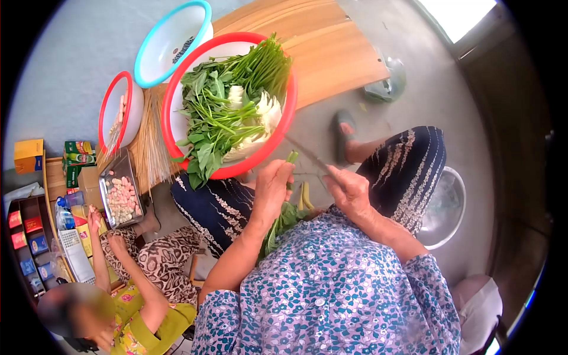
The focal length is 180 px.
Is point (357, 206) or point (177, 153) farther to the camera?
point (177, 153)

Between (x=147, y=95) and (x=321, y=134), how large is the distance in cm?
78.3

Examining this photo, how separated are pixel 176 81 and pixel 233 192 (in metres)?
0.365

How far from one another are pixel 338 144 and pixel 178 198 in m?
0.591

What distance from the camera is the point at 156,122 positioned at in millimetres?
570

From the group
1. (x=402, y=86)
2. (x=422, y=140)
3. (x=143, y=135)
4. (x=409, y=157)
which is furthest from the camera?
(x=143, y=135)

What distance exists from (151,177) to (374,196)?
2.516 ft

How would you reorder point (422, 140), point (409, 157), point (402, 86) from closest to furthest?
point (422, 140), point (409, 157), point (402, 86)

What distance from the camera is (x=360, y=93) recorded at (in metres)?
0.684

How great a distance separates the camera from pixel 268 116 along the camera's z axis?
0.360 metres

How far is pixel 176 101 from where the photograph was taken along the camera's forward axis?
1.423 feet

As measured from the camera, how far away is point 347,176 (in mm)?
303

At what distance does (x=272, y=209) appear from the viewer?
0.301m

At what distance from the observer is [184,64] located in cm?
38.5

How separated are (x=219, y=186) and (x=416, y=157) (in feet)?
1.544

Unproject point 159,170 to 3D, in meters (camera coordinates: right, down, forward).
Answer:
(-0.459, -0.022, 0.583)

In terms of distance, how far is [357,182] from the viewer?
29.0cm

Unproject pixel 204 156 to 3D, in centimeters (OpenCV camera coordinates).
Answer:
(-15.8, -4.1, 35.2)

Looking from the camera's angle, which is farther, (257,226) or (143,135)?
(143,135)

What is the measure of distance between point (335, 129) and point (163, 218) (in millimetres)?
1136

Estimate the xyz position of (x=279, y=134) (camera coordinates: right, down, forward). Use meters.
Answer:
(-0.001, -0.084, 0.353)

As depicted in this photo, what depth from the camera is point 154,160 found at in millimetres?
586

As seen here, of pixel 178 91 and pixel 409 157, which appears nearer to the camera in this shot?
pixel 409 157
